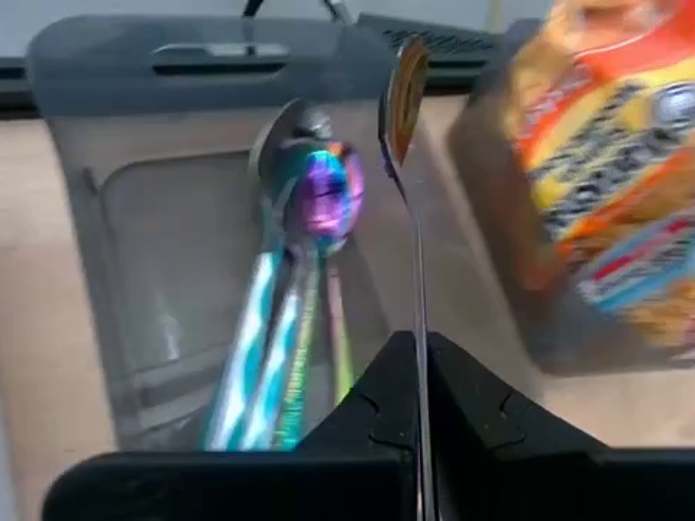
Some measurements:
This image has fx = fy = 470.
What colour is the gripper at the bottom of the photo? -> The gripper is black.
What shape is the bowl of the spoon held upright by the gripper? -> The spoon's bowl is a rounded oval, seen nearly from the side.
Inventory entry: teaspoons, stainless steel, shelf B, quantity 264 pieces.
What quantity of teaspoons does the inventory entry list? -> The entry lists 264 pieces.
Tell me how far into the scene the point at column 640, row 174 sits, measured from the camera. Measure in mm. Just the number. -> 197
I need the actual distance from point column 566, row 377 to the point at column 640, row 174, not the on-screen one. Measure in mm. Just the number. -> 127
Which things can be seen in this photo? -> The photo shows several spoons, a grey bin, a colourful snack package and a black gripper.
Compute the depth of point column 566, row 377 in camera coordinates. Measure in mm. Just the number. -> 267
